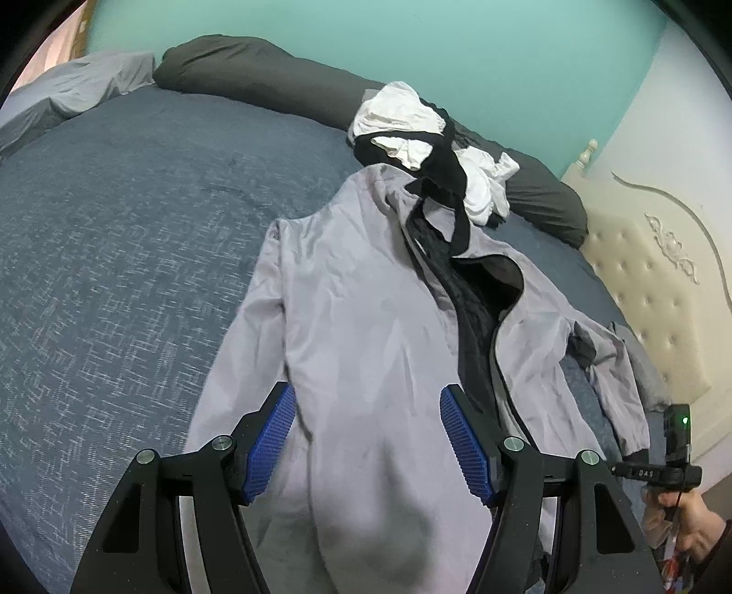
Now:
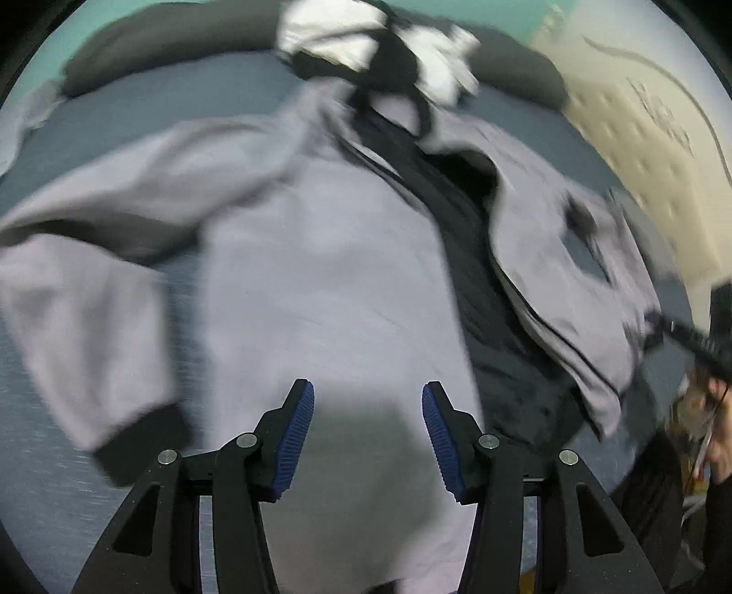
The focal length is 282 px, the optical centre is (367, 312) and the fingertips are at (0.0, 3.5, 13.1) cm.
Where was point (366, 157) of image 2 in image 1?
[413, 247]
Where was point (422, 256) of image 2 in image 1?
[439, 347]
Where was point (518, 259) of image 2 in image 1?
[516, 372]
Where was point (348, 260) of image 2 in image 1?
[383, 338]
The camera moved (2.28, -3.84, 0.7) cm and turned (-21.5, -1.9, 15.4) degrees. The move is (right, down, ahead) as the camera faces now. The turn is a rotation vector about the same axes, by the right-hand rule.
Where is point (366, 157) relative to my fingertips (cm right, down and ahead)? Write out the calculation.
Same point in image 1: (413, 247)
Lens distortion: too large to triangulate
Depth ~ 27.1 cm
Right of the camera ~ -0.2 cm
Down from the camera ~ -16.7 cm
Offset = (right, down, depth) - fingertips = (-0.2, -16.7, 27.1) - (0.0, 3.5, 13.1) = (-0.2, -20.2, 14.0) cm
Between the fingers? no
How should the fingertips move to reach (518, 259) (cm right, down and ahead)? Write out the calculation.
Same point in image 1: (516, 372)
Lens distortion: too large to triangulate
Depth ~ 29.2 cm
Right of the camera ~ 17.6 cm
Down from the camera ~ -6.2 cm
Offset = (right, down, depth) - fingertips = (17.6, -6.2, 29.2) - (0.0, 3.5, 13.1) = (17.6, -9.7, 16.1) cm
Between the fingers? no
